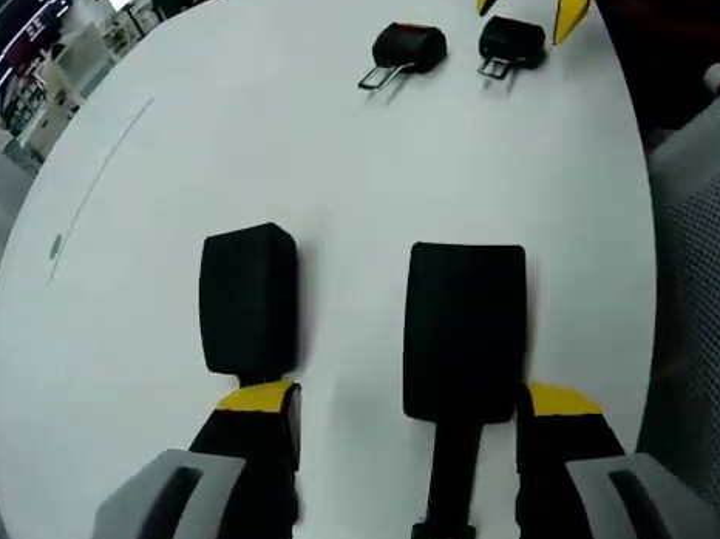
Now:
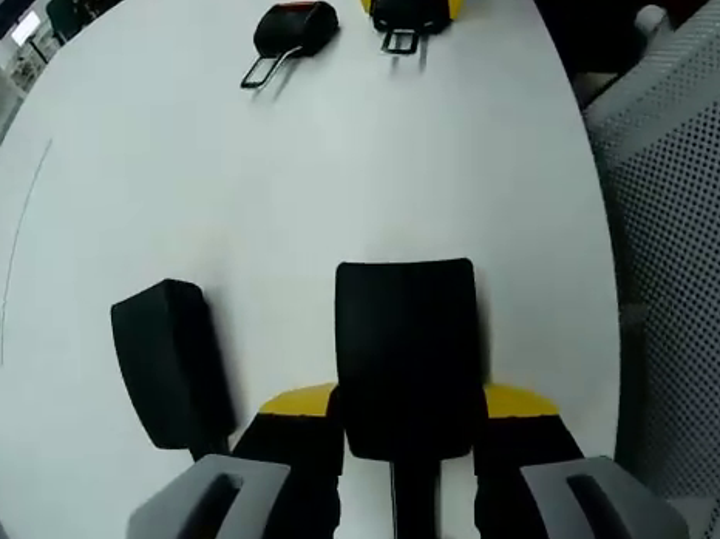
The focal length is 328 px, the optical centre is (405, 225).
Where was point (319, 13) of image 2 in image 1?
[431, 37]
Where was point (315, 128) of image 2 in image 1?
[419, 133]
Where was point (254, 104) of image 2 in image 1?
[367, 103]
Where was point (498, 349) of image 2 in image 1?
[545, 338]
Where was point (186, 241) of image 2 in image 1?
[287, 203]
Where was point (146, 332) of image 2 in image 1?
[237, 265]
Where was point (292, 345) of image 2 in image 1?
[368, 302]
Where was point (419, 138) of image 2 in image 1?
[506, 154]
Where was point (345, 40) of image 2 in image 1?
[451, 65]
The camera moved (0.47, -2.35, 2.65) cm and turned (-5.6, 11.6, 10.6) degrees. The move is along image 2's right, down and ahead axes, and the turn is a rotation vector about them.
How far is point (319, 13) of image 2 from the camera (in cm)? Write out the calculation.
In image 1: (431, 37)
Lens distortion: too large to triangulate
Depth by eye ≈ 18.3 cm
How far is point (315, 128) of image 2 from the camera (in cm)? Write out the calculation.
In image 1: (419, 133)
Lens distortion: small
Corrected for the turn = (419, 133) rotated by (5.6, -11.6, -10.6) degrees = (331, 101)
Parallax in y = 101 − 128 = -27 px
Pixels from centre = 101 − 225 = -124 px
Depth = (focal length × move down − pixels from centre × move ahead) / parallax = (328 × (-2.35) − (-124) × 2.65) / (-27) = (-770.8 − (-328.6)) / (-27) = -442.2 / (-27) = 16.4 cm
